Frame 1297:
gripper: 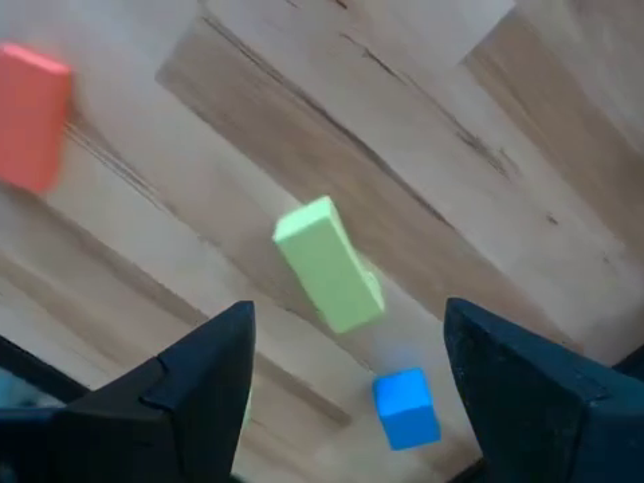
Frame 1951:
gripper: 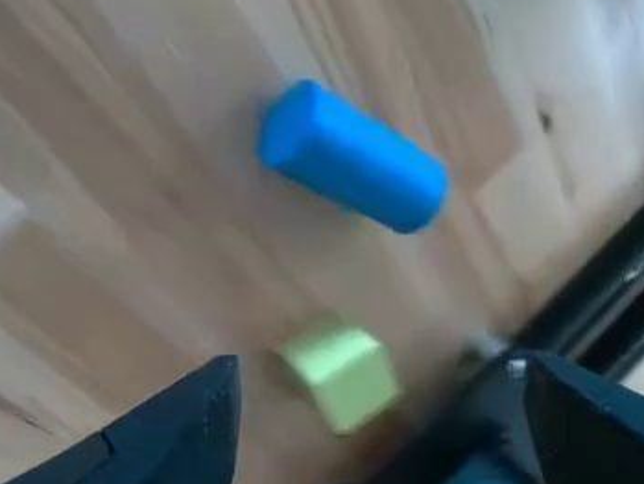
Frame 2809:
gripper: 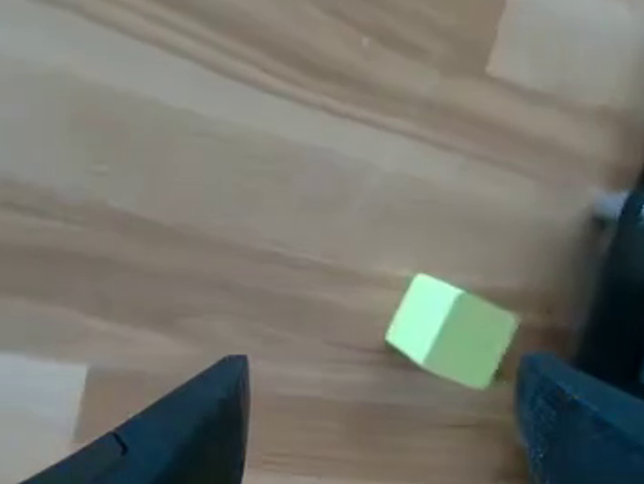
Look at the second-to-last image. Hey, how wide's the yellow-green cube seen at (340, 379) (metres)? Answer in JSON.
{"answer_m": 0.033}
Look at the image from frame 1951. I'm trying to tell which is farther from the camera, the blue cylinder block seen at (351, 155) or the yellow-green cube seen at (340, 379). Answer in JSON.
{"answer": "yellow-green cube"}
